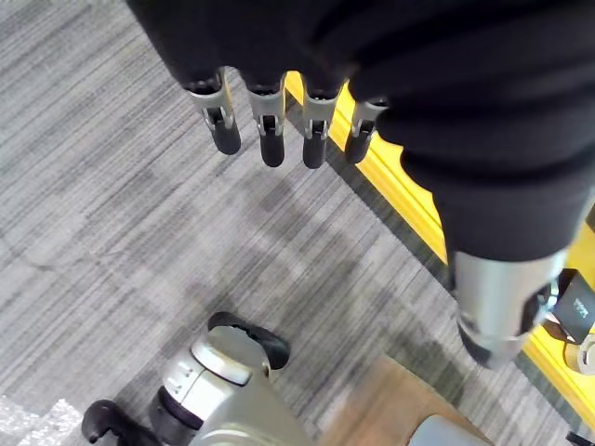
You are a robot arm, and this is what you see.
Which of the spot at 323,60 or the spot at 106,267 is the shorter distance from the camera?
The spot at 323,60
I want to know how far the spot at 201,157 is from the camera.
Around 59.8cm
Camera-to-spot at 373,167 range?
Around 46.9cm
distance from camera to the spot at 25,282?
Around 51.4cm
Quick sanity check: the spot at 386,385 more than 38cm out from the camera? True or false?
True
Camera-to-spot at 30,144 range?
Around 53.4cm
